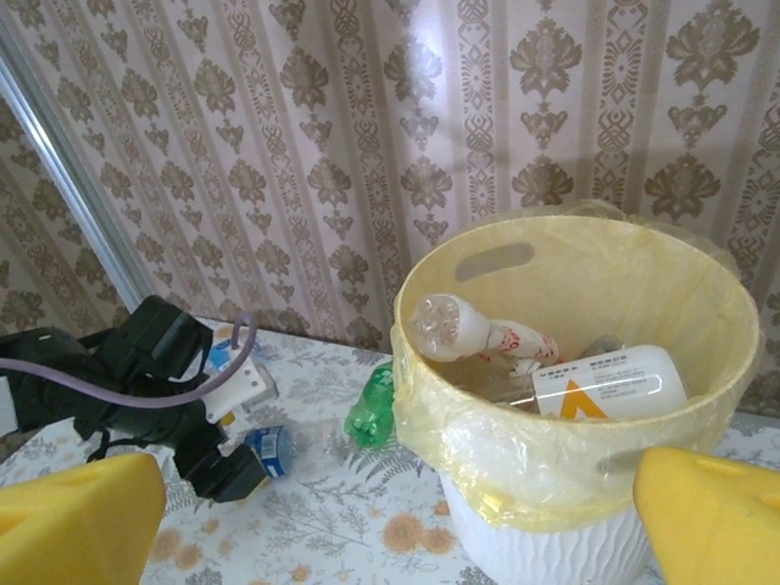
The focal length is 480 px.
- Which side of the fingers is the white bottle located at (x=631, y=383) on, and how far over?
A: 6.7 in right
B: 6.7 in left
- A: 6.7 in right
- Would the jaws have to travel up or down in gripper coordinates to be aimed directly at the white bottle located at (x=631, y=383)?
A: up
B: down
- B: down
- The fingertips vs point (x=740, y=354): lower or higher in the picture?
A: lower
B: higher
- A: lower
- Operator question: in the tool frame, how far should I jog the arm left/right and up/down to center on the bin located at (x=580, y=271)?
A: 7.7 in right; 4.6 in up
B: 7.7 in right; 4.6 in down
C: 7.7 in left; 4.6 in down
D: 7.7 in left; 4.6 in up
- B: 7.7 in right; 4.6 in down
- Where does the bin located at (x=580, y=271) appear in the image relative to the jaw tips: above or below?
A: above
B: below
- A: above
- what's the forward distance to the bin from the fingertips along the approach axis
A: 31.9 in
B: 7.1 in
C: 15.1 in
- C: 15.1 in
